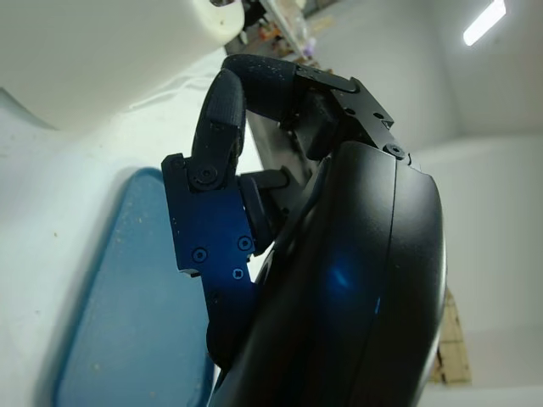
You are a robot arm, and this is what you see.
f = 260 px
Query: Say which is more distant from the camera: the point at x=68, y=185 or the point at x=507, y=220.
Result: point at x=507, y=220
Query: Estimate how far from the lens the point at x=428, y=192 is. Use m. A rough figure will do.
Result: 0.07
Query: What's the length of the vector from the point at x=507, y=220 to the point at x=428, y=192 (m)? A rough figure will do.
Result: 3.59
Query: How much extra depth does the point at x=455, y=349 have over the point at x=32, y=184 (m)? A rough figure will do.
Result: 2.50
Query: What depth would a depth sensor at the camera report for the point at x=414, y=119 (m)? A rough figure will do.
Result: 3.36
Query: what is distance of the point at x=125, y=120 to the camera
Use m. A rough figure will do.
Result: 0.28
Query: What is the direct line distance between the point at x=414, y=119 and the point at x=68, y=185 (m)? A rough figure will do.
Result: 3.95
